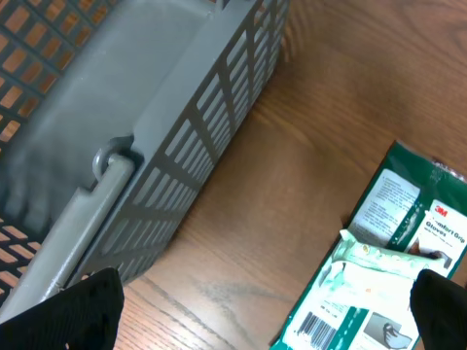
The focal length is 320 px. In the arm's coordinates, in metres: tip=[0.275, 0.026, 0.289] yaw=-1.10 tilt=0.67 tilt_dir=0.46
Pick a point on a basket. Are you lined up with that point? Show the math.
Basket: pixel (107, 87)
Where the gripper would land if it went straight down: (261, 255)
Gap right in the image ≈ -0.200 m
Gap up in the image ≈ 0.207 m
Image right, in the arm's axes = (cos(yaw), sin(yaw)) = (cos(-1.10), sin(-1.10)) = (0.454, -0.891)
Image up, in the arm's axes = (-sin(yaw), cos(yaw)) = (0.891, 0.454)
Move = gap right × image right + gap up × image up = -0.200 × (0.454, -0.891) + 0.207 × (0.891, 0.454) = (0.094, 0.272) m
Goal = tip + move = (0.275, 0.026) + (0.094, 0.272) = (0.369, 0.298) m
Length of the move = √(0.094² + 0.272²) = 0.288 m
Lined up (within 0.02 m)? 0.288 ≥ 0.02, so no
